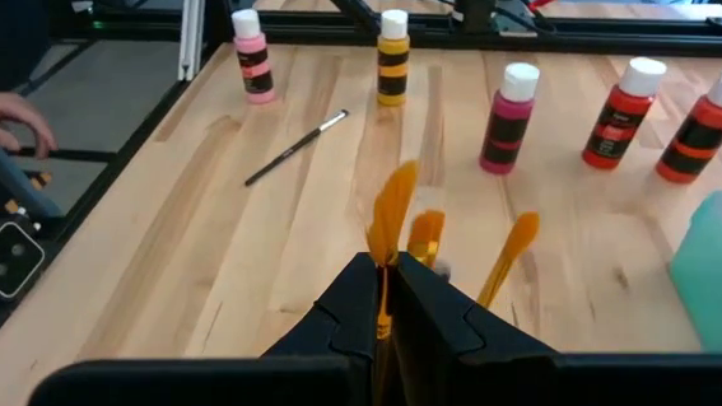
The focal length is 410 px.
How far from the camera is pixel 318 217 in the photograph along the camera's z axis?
1.177 feet

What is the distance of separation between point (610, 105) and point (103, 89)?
240.4cm

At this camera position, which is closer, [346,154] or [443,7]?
[346,154]

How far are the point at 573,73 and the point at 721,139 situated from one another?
0.212 metres

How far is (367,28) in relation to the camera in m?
0.566

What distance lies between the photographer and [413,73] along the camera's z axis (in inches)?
20.86

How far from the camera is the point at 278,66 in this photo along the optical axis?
1.802 feet

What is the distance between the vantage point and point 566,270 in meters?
0.318

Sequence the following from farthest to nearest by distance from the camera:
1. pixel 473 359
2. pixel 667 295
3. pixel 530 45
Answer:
pixel 530 45
pixel 667 295
pixel 473 359

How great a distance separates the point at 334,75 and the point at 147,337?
374 mm

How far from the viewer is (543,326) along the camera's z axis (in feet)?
0.937

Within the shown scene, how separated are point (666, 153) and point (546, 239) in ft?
0.514

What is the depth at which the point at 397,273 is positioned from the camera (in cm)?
9.3

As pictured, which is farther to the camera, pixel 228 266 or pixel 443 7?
pixel 443 7

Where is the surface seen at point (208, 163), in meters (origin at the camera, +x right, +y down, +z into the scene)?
(-0.154, -0.040, 0.411)

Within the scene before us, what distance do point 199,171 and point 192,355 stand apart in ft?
0.629

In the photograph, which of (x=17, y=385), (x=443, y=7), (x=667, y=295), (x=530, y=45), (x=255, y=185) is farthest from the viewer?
(x=443, y=7)

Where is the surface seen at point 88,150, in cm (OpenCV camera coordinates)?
(-119.1, -22.8, 176.3)

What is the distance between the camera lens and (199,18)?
534 millimetres

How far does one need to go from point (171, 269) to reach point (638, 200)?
40.1 cm

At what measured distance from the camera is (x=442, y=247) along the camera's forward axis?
33.5 centimetres

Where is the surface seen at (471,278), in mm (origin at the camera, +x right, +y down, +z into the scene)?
(84, 57, 314)
